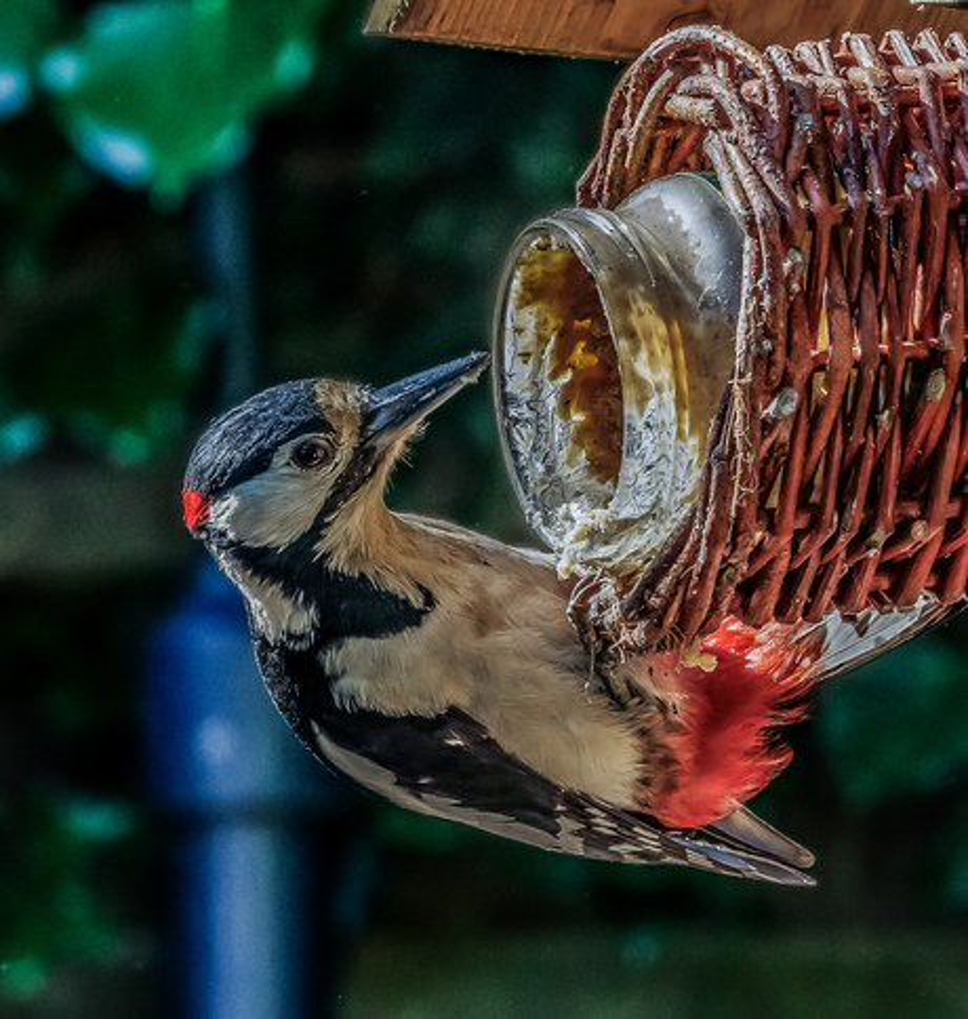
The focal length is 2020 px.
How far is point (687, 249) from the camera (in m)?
0.354
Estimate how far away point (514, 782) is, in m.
0.426
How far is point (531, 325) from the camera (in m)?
0.393
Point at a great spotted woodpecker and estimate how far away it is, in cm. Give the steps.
Position in the image: (487, 651)
Edge pixels: (190, 474), (809, 853)
Apparent span = sqrt((809 - 190)^2 + (853 - 474)^2) = 726 px
Real span ≈ 15.3 cm
Depth = focal length * real span / apparent span = 2020 * 15.3 / 726 = 42.6 cm
